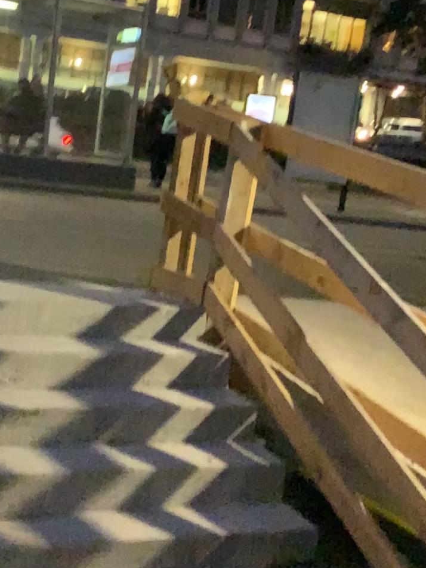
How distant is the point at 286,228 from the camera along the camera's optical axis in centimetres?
421

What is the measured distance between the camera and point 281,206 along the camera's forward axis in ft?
14.0

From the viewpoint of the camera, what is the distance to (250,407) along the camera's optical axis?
178 inches

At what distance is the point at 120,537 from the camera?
358cm

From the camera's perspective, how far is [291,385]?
433 cm

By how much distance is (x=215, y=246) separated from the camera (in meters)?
4.77

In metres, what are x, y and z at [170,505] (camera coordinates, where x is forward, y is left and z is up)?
(3.80, 0.17, -0.89)

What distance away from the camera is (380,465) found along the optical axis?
3.77 m

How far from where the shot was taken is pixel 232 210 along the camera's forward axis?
4733mm

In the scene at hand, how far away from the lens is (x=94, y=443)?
3955 millimetres
